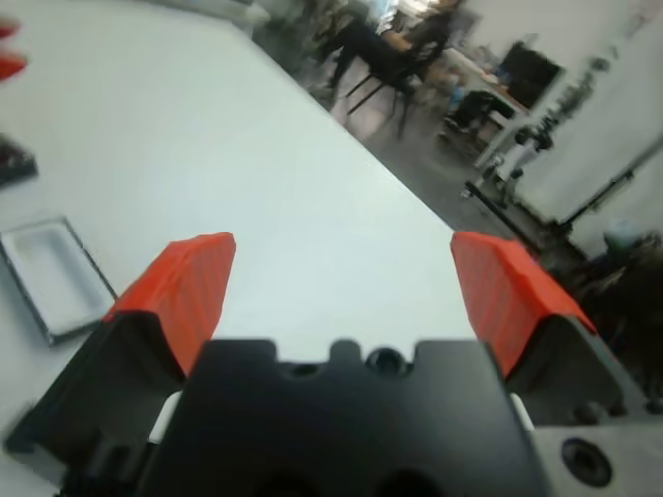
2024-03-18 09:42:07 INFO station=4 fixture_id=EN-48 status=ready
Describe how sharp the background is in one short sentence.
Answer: The background is blurry and out of focus.
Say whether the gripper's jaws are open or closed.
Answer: open
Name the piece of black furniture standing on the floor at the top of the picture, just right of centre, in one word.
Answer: chair
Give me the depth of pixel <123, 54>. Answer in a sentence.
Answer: It's 19.1 in away.
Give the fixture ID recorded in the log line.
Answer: EN-48
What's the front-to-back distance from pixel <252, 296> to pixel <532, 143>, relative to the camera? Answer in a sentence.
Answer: Depth difference is 88.2 in.
